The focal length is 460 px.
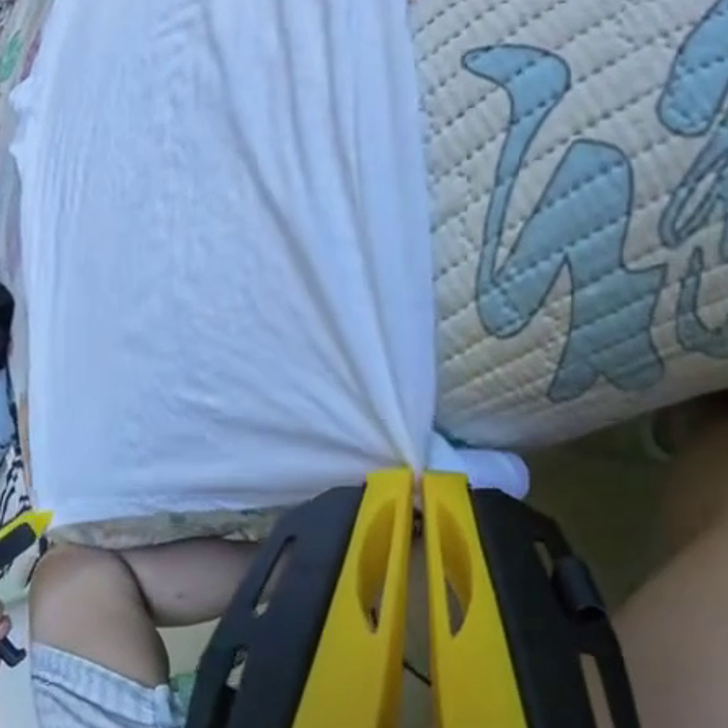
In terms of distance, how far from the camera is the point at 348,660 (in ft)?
0.207

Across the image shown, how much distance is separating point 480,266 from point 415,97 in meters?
0.067

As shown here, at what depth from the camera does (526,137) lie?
0.441 ft

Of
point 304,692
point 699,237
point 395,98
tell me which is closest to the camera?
point 304,692

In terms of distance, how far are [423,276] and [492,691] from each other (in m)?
0.137

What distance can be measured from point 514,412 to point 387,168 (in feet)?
0.359

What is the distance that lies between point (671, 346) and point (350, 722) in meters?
0.156

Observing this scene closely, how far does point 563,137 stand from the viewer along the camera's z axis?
5.01 inches

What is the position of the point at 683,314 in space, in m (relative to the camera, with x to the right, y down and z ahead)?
(0.104, -0.022, 0.133)

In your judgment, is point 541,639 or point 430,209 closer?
point 541,639

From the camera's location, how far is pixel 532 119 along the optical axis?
13.2 cm

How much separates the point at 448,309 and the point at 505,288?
0.024 meters

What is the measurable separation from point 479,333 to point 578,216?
0.056 m

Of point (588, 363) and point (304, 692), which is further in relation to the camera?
point (588, 363)

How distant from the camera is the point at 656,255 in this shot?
0.123 meters

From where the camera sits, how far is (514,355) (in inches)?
6.66

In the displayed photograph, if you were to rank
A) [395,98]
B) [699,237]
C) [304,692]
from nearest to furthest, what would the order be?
[304,692] < [699,237] < [395,98]

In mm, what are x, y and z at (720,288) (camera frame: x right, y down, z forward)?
(110, -31, 121)

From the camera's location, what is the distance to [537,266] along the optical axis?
0.146 meters

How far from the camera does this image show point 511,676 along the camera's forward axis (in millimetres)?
57

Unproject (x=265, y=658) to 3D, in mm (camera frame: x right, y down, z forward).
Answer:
(-18, 47, 64)

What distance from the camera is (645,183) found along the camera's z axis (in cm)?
11.7

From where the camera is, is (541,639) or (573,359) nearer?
(541,639)
